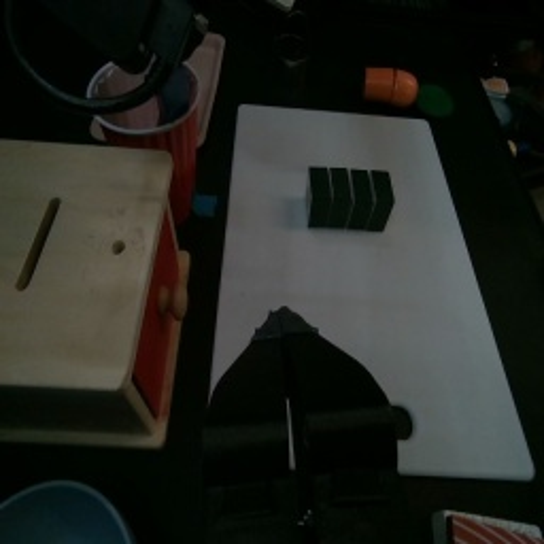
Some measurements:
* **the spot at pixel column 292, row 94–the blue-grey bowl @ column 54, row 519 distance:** 45.2 cm
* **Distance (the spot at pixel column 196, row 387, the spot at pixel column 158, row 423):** 3.9 cm
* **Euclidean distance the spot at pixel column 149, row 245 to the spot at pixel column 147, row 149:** 7.3 cm
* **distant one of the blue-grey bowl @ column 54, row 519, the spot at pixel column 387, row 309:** the spot at pixel column 387, row 309
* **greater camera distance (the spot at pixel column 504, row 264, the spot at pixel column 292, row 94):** the spot at pixel column 292, row 94
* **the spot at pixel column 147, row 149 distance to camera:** 25.3 cm
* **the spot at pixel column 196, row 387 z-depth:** 28.9 cm
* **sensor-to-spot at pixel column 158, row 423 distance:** 26.6 cm
